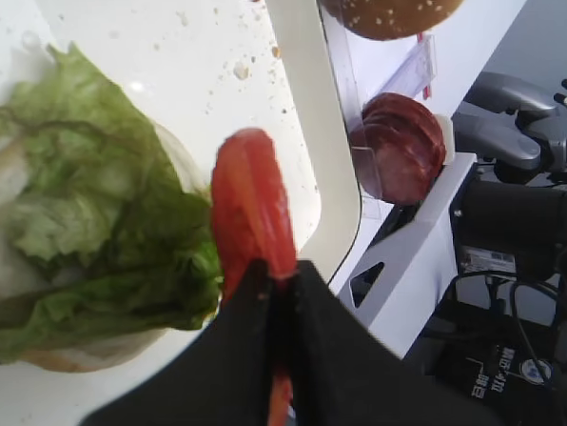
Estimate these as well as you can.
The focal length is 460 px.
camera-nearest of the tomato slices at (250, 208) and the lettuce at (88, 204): tomato slices
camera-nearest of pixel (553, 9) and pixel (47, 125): pixel (47, 125)
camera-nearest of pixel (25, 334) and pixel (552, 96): pixel (25, 334)
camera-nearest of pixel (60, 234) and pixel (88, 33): pixel (60, 234)
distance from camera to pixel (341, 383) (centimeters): 6.6
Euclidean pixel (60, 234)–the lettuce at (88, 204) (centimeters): 1.1
